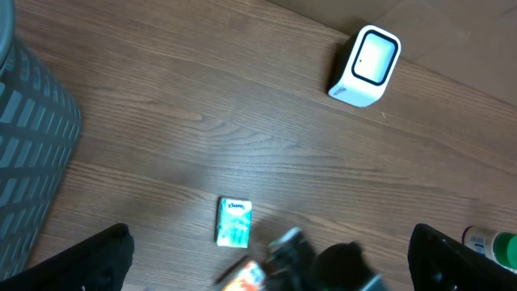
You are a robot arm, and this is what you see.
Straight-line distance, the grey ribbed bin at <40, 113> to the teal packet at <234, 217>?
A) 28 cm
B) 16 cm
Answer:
A)
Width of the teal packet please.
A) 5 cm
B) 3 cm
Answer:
A)
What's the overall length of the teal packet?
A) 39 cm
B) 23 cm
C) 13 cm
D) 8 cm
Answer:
D)
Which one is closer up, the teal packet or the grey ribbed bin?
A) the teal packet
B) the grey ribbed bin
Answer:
B)
